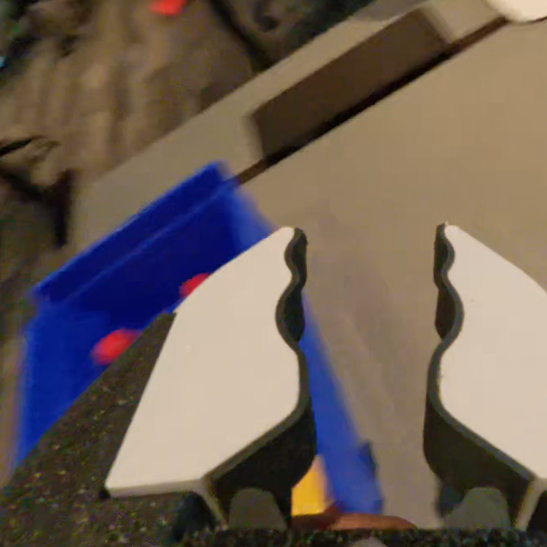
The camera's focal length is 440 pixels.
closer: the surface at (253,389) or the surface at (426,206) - the surface at (253,389)
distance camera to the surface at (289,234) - 0.123 m
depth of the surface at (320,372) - 0.306 m
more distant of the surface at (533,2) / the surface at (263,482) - the surface at (533,2)
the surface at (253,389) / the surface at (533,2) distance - 0.503 m
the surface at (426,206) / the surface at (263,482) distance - 0.339 m
